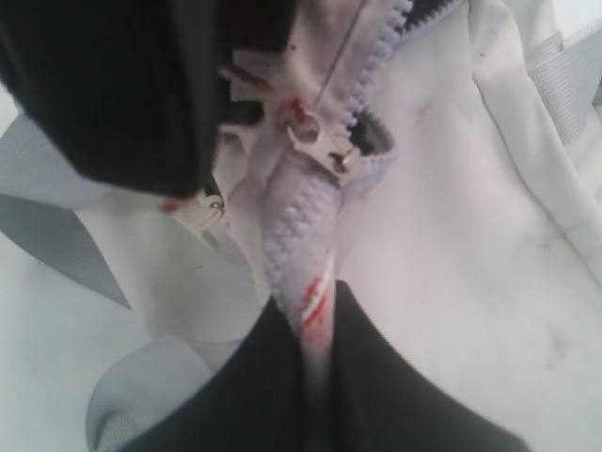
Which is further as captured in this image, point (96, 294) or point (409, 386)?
point (96, 294)

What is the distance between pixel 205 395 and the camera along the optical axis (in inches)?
2.81

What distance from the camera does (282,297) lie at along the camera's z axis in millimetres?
97

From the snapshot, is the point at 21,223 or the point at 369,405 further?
the point at 21,223

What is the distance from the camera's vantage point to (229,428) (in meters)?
0.062

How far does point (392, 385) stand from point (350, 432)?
0.014 m

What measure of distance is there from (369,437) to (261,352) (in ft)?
0.101

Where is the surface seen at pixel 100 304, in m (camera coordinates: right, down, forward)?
(-0.103, 0.052, 0.240)

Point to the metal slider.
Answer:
(315, 141)

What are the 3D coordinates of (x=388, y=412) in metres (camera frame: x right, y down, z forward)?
(0.012, 0.029, 0.065)

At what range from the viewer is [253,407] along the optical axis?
6.7cm

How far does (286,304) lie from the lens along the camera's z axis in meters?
0.101

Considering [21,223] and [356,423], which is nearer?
[356,423]

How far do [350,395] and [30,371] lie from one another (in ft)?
0.739

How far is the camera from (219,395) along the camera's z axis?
7.1 cm

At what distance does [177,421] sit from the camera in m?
0.065

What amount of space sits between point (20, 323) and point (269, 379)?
21.2 cm

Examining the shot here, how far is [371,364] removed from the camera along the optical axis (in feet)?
0.259
